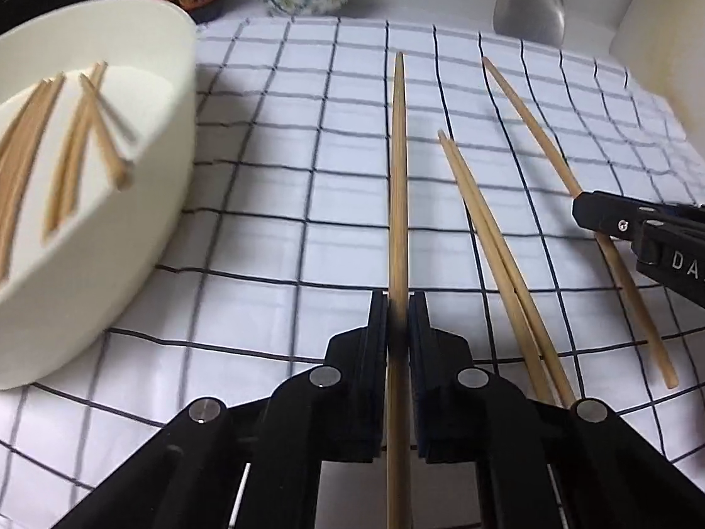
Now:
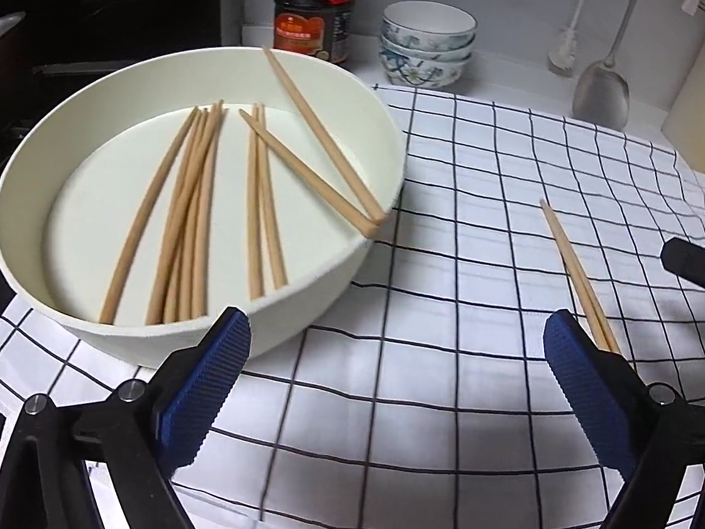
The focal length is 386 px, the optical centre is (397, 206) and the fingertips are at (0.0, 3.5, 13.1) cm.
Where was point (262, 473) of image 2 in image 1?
[63, 511]
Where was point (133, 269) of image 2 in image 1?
out of view
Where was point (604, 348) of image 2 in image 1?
[527, 337]
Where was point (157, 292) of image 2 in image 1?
out of view
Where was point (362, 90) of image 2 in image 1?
[181, 25]
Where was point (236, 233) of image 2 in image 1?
[38, 220]
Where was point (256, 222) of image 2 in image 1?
[55, 204]
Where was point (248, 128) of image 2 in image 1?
[81, 94]
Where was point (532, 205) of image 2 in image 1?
[428, 139]
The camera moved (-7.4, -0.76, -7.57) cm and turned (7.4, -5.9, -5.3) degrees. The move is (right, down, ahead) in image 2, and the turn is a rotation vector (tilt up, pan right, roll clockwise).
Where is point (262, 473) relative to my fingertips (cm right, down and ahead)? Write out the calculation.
In image 1: (63, 511)
Lens distortion: too large to triangulate
Depth ≈ 14.5 cm
Right of the camera ≈ -6.5 cm
Down from the camera ≈ 12.9 cm
Offset = (right, down, depth) − fingertips = (-6.5, 12.9, 14.5) − (0.0, 3.5, 13.1) = (-6.5, 9.4, 1.4) cm
Between the fingers? no
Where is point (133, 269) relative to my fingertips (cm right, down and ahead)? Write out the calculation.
In image 1: out of view, so can't triangulate
Depth ≈ 19.5 cm
Right of the camera ≈ -16.3 cm
Down from the camera ≈ 3.9 cm
Offset = (right, down, depth) − fingertips = (-16.3, 3.9, 19.5) − (0.0, 3.5, 13.1) = (-16.3, 0.4, 6.4) cm
Between the fingers? no
